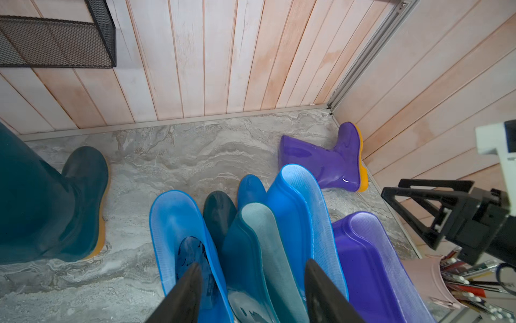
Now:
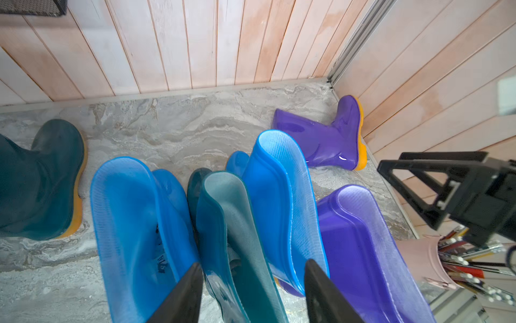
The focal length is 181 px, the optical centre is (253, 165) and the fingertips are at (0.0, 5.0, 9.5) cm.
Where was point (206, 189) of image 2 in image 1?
[243, 218]
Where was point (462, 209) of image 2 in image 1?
[455, 232]
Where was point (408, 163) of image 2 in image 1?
[408, 191]
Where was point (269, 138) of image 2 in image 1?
[289, 171]
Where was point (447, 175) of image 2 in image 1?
[441, 202]
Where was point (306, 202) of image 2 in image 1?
[323, 227]
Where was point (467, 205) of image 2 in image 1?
[458, 229]
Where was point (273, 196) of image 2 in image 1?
[294, 222]
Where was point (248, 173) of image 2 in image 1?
[270, 200]
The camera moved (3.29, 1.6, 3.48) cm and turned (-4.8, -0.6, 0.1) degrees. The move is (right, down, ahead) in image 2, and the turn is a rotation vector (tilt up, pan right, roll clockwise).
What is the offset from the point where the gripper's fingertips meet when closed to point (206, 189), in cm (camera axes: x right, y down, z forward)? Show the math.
Match in image 1: (243, 218)
Lens distortion: small
Without the rotation = (243, 218) rotated by (4.8, 0.6, -0.1) degrees = (245, 202)
Shift in x = 245 - 206 = 39 px
Pixels from centre = 245 - 253 = -8 px
Depth = (focal length · move right - pixels from centre · move ahead) / shift = (181 · 3.29 - (-8) · 3.48) / 39 = (595.49 - (-27.84)) / 39 = 623.33 / 39 = 16.0 cm
Right of the camera = (x - centre x) · depth / focal length = (206 - 253) · 16.0 / 181 = -4.2 cm
Down from the camera = (y - centre y) · depth / focal length = (189 - 165) · 16.0 / 181 = 2.1 cm
From the fingertips = (right, down, depth) - fingertips = (-4.2, 2.1, 16.0) - (0.0, 5.0, 9.5) = (-4.2, -2.9, 6.5) cm
Between the fingers? no
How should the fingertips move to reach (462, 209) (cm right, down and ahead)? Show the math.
Match in image 1: (455, 232)
Lens distortion: small
Without the rotation = (455, 232) rotated by (4.8, 0.6, -0.1) degrees = (454, 216)
Shift in x = 454 - 462 = -8 px, too small to triangulate
Depth ≈ 16.3 cm
Right of the camera ≈ 18.9 cm
Down from the camera ≈ 3.7 cm
From the fingertips = (right, down, depth) - fingertips = (18.9, 3.7, 16.3) - (0.0, 5.0, 9.5) = (18.9, -1.3, 6.8) cm
Between the fingers? no
